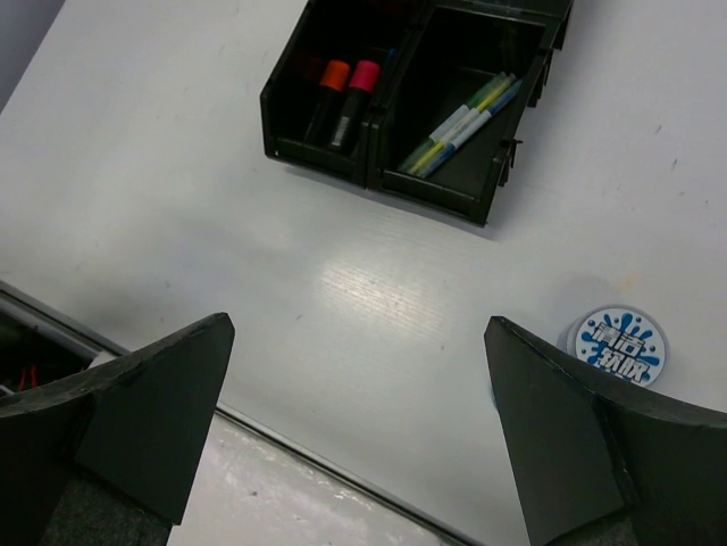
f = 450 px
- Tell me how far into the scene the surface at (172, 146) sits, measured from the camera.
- The surface at (172, 146) sits 536 mm from the camera.
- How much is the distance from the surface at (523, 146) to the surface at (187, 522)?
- The actual distance between the surface at (523, 146) and the surface at (187, 522) is close to 490 mm.
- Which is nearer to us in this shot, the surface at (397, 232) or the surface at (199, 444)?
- Between the surface at (199, 444) and the surface at (397, 232), the nearer to the camera turns out to be the surface at (199, 444).
